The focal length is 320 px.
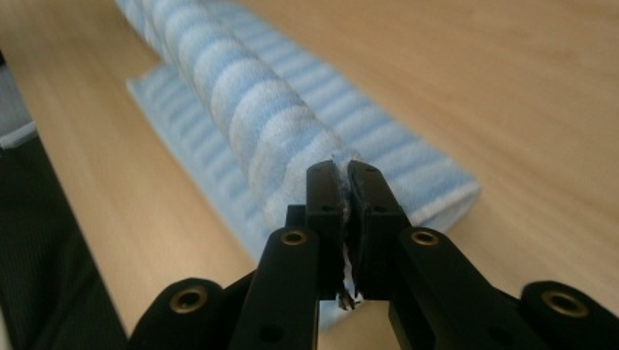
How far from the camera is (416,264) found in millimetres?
62

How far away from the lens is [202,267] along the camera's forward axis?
190 mm

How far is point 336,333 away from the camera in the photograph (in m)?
0.163

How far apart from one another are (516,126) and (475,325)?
0.209m

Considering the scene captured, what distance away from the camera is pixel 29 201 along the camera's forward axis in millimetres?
250

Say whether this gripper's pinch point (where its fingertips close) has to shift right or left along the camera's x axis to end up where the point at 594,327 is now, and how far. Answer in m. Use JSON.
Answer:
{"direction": "right", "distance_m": 0.036}

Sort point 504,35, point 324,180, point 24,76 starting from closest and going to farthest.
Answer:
1. point 324,180
2. point 504,35
3. point 24,76

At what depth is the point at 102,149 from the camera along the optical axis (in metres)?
0.247

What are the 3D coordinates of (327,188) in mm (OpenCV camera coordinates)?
(5, 4, 89)

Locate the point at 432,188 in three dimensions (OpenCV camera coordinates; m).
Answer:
(0.074, 0.009, 0.190)

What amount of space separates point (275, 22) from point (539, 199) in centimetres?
26.1

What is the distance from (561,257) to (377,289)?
14.8 cm

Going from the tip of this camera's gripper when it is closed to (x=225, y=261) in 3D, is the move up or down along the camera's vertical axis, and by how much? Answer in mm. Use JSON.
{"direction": "down", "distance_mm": 46}

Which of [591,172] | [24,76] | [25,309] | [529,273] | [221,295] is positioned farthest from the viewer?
[24,76]

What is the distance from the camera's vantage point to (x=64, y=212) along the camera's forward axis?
244mm

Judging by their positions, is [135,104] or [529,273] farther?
[135,104]

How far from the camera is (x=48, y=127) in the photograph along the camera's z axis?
0.265 m

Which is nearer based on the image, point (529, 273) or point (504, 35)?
point (529, 273)

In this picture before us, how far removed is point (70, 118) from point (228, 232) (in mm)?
187

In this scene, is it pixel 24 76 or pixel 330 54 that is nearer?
pixel 330 54

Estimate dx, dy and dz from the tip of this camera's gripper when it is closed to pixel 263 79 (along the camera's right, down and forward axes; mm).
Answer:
(-32, -55, 48)

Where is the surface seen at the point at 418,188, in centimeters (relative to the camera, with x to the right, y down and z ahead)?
(6.6, 0.9, 19.1)

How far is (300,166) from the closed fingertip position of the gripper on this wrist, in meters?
0.015

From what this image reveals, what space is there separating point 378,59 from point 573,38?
0.491 feet

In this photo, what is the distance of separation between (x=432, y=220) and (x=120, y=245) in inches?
7.62

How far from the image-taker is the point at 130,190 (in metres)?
0.224

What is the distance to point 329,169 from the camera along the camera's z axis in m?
0.103
